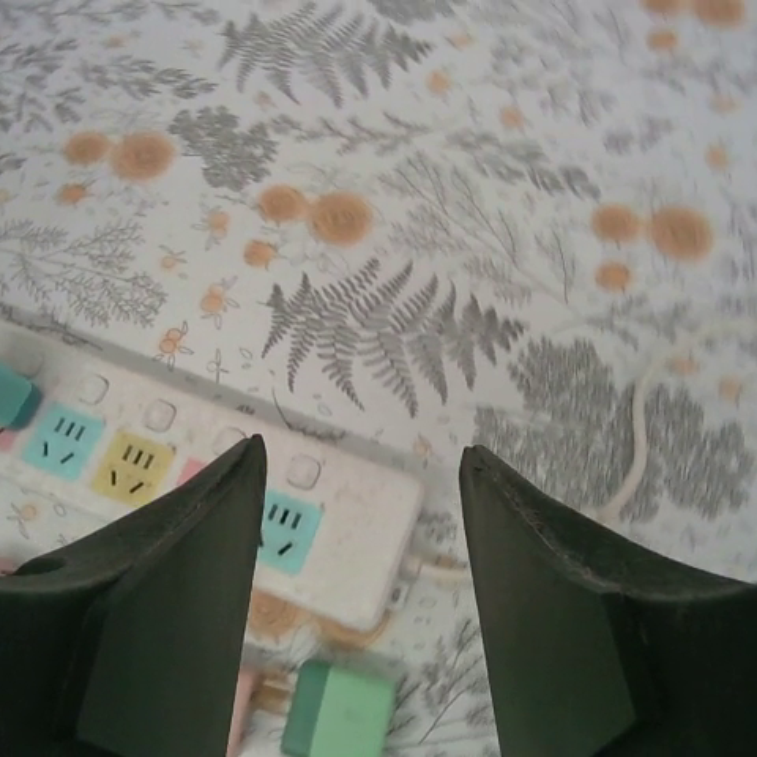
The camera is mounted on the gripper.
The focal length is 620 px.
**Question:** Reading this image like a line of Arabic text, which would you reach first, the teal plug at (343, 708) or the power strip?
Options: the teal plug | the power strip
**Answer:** the teal plug

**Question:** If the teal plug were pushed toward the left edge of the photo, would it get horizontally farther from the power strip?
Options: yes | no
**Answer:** no

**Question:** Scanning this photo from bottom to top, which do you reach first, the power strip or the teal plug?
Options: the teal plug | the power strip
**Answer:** the teal plug

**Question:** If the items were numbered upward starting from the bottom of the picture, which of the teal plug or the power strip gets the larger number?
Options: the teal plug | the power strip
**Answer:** the power strip

